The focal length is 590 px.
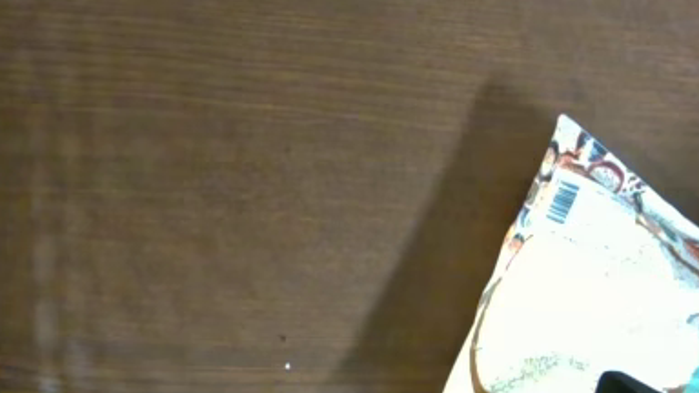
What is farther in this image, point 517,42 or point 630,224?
point 517,42

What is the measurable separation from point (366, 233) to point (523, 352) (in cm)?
10.6

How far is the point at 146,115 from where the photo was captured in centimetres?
32.1

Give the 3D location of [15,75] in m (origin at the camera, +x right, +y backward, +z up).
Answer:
(-0.183, -0.309, 0.066)

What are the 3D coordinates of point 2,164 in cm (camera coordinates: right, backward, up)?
(-19.0, -30.9, 1.8)

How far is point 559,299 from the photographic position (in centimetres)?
33.0

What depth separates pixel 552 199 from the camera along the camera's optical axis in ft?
1.097

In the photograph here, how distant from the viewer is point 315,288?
33.7 cm

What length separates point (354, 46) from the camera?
33.9 cm

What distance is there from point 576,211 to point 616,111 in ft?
0.244

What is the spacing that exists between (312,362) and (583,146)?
194 millimetres

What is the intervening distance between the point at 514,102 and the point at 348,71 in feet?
0.325

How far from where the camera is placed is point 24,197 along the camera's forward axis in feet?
1.019

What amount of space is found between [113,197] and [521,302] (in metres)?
0.230

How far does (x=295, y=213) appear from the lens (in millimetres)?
334

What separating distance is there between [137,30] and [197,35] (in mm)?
33

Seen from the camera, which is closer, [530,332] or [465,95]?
[530,332]

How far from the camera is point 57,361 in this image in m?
0.314

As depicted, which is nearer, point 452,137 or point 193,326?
point 193,326

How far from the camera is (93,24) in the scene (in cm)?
31.6

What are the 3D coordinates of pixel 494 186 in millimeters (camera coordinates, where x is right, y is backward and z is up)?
(84, -353, 6)
